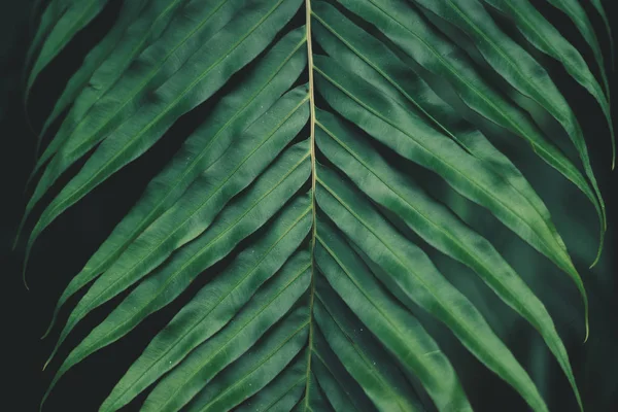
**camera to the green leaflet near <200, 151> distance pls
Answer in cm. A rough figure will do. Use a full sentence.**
The green leaflet near <200, 151> sits 38 cm from the camera.

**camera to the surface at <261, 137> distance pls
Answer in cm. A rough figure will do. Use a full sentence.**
The surface at <261, 137> sits 38 cm from the camera.

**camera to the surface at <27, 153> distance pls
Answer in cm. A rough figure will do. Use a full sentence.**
The surface at <27, 153> sits 48 cm from the camera.

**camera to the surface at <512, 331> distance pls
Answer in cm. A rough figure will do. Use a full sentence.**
The surface at <512, 331> sits 50 cm from the camera.

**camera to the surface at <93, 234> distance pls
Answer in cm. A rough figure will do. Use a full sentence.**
The surface at <93, 234> sits 48 cm from the camera.

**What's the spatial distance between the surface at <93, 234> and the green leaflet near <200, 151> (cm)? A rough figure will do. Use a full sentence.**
A string stretched from the surface at <93, 234> to the green leaflet near <200, 151> would measure 13 cm.

